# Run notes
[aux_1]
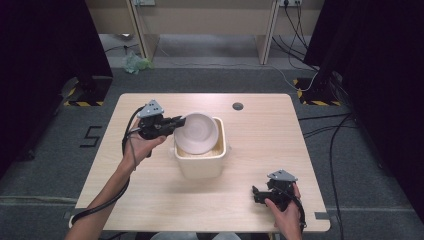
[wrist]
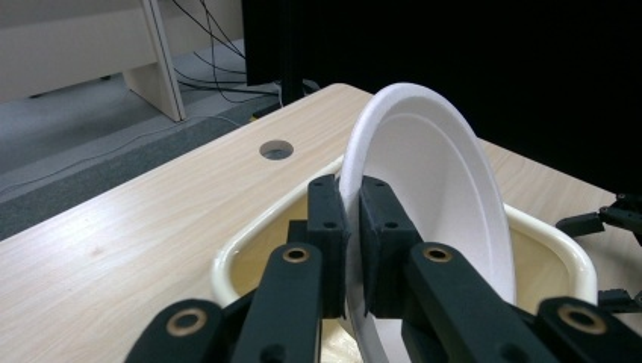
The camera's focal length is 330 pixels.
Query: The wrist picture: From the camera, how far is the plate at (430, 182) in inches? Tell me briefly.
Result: Its depth is about 7.6 in.
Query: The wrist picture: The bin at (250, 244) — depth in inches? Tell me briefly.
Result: The camera is 6.9 in from the bin at (250, 244).
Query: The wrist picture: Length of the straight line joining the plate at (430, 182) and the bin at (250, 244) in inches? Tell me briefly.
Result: Estimated: 4.3 in.
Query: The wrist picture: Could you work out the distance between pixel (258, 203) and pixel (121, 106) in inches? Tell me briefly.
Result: That's roughly 70.7 in.
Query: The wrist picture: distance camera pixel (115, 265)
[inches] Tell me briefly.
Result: The camera is 12.9 in from pixel (115, 265).
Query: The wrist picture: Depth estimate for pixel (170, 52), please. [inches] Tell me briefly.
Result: It's 60.5 in away.
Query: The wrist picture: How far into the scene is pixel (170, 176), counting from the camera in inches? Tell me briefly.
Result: It's 17.0 in away.
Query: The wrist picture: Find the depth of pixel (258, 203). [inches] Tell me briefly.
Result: Maybe 15.9 in.
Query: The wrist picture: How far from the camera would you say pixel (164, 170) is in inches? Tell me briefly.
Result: It's about 17.4 in away.
